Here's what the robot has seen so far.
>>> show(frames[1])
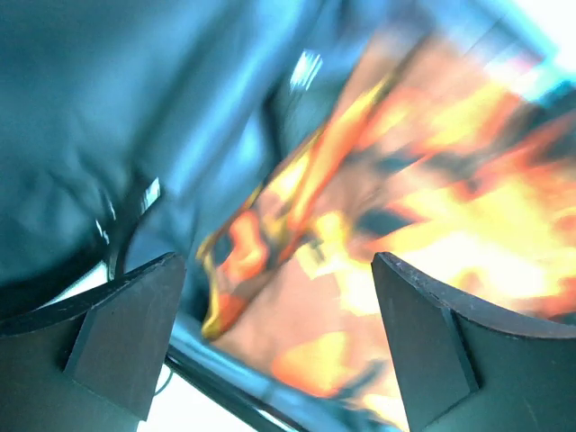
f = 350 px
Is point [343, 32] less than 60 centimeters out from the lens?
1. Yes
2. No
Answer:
1.
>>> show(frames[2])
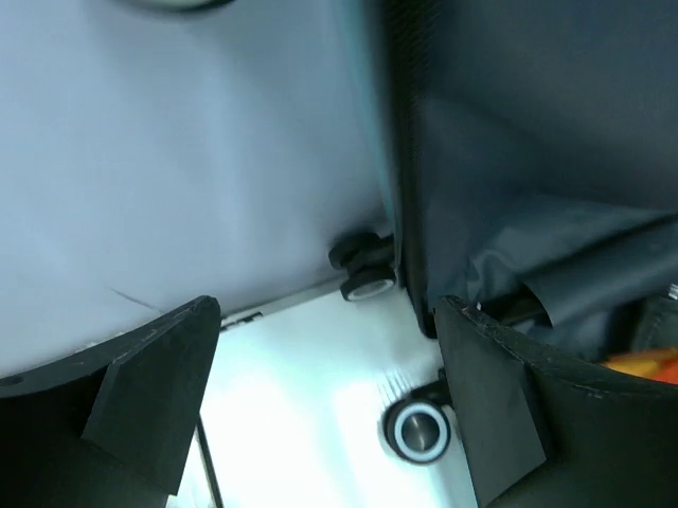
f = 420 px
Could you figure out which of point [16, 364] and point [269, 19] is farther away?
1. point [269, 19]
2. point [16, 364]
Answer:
2.
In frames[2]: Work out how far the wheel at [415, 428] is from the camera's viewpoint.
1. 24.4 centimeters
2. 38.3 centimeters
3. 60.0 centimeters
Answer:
2.
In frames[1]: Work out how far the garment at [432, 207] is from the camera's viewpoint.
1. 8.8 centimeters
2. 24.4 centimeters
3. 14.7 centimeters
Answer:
2.
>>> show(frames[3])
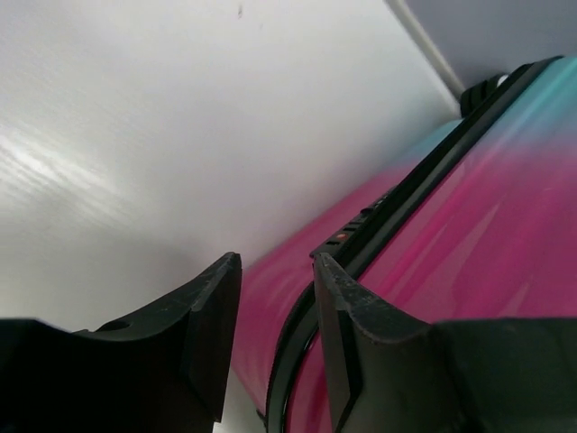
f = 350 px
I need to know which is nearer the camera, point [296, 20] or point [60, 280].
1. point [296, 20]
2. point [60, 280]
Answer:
2.
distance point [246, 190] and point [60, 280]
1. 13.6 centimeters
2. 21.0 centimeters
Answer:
1.
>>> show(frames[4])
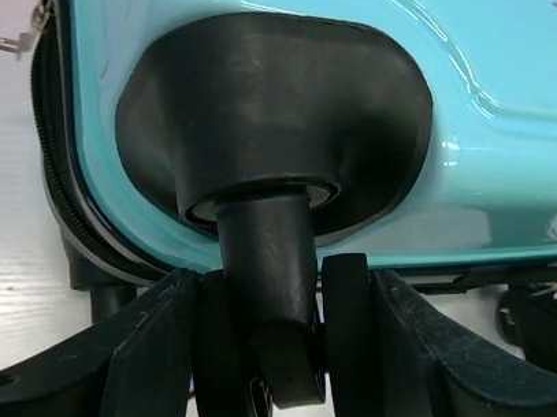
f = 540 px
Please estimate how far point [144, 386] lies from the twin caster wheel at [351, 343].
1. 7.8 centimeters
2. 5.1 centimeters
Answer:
2.
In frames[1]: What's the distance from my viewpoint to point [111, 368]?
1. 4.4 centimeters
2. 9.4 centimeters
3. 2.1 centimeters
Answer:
2.
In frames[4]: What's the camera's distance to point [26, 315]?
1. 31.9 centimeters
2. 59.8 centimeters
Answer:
1.
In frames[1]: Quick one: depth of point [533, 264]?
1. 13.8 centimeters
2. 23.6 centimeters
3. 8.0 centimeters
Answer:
2.
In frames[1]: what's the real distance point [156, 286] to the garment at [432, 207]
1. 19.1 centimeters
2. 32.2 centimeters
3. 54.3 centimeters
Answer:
1.
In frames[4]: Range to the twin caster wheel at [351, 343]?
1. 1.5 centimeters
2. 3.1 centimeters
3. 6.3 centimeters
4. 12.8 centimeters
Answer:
4.
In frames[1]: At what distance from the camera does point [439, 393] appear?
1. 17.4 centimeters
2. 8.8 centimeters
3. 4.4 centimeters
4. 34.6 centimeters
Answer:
2.
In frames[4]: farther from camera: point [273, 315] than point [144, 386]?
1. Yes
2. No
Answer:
1.
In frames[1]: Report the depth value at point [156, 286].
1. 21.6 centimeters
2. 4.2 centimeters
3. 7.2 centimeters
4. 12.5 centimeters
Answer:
4.
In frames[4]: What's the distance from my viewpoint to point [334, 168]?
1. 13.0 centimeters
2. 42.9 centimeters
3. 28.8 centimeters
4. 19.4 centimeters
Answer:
1.
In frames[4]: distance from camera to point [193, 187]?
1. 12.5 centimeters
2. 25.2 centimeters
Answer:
1.
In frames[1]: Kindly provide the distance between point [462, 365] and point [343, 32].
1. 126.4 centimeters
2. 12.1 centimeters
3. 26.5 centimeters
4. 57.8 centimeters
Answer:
3.
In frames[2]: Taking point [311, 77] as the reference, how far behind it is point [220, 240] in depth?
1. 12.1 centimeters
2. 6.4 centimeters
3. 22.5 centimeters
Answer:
1.
